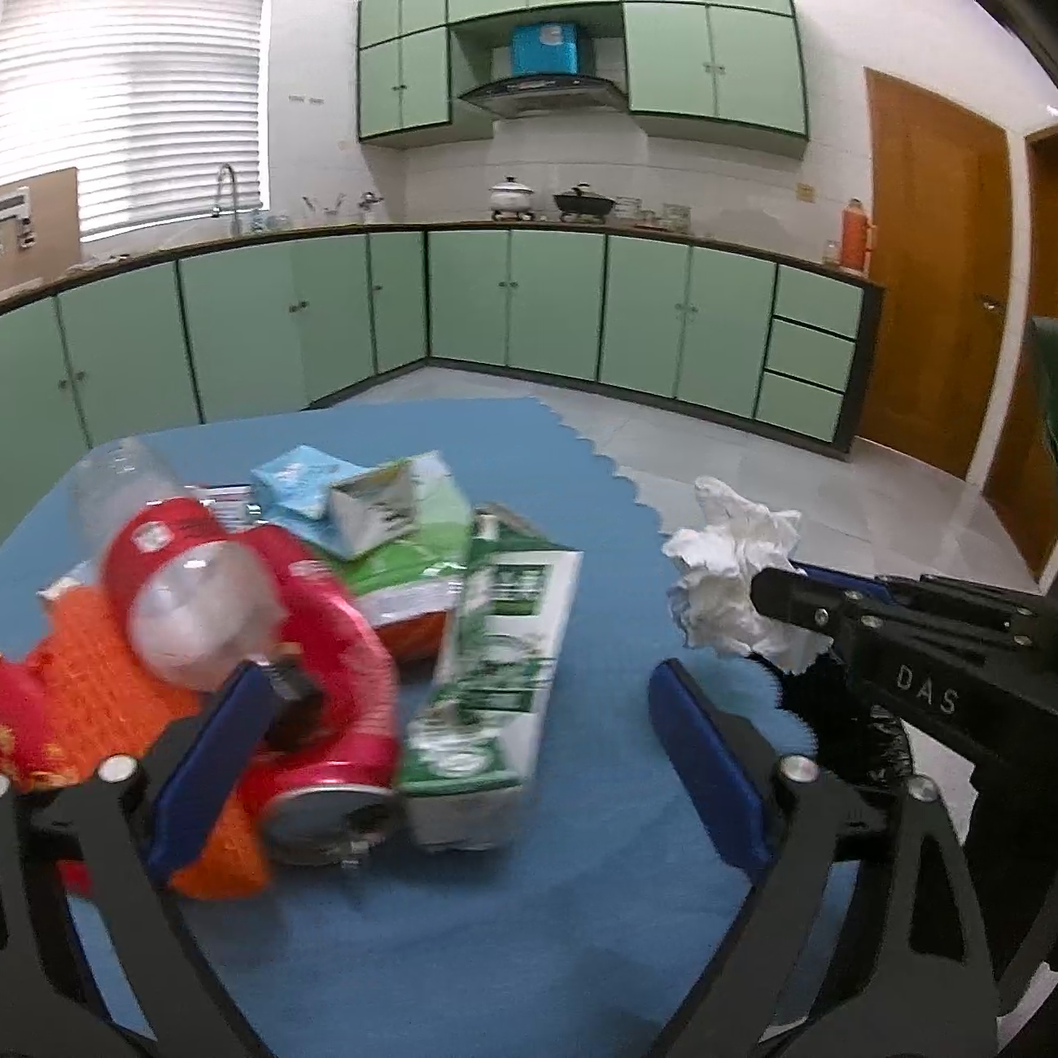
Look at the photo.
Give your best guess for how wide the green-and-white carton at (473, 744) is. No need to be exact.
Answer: The green-and-white carton at (473, 744): about 42 mm.
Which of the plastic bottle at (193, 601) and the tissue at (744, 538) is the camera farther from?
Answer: The tissue sits farther back.
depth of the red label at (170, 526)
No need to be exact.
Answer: Maybe 159 mm.
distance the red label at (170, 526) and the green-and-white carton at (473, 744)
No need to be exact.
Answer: I'd say 129 mm.
